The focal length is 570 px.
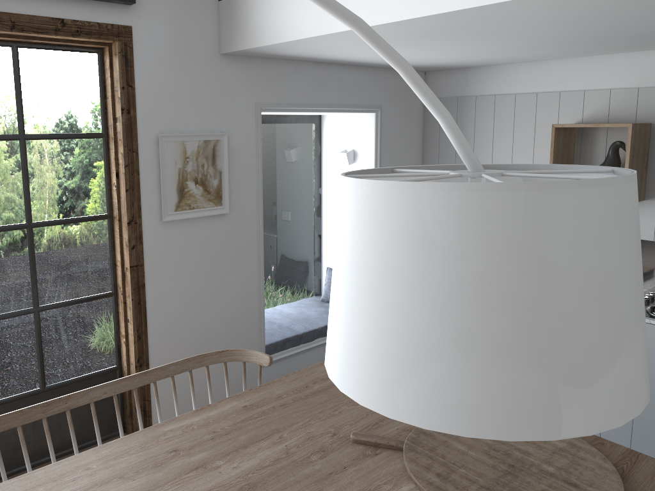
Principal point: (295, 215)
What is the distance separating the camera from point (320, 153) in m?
4.60

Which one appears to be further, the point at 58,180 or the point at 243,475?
the point at 58,180

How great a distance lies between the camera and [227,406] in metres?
2.03

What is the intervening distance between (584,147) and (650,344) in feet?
4.24

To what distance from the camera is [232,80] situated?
10.8ft

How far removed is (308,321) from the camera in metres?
4.11

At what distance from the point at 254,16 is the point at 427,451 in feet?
7.26

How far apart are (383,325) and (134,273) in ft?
8.28

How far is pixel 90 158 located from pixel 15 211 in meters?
0.45

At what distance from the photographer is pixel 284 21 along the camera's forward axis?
2.76 metres

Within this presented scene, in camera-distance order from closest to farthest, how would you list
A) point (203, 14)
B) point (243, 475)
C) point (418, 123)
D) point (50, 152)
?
point (243, 475) → point (50, 152) → point (203, 14) → point (418, 123)

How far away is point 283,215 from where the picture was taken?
444 cm

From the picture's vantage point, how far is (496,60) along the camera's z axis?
369cm

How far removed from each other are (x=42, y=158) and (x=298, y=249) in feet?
7.44

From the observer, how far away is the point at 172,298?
3.20 meters

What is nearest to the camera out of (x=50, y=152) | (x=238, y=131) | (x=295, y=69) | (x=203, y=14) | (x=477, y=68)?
(x=50, y=152)

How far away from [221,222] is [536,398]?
2.82 m

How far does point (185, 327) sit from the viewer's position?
10.7 feet

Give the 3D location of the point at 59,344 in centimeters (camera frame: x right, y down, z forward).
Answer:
(-123, 68, 296)

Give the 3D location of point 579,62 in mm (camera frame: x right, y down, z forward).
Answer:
(1786, -959, 3557)

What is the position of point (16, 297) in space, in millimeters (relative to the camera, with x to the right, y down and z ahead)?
(-1372, 407, 2792)

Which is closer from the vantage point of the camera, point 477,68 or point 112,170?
point 112,170
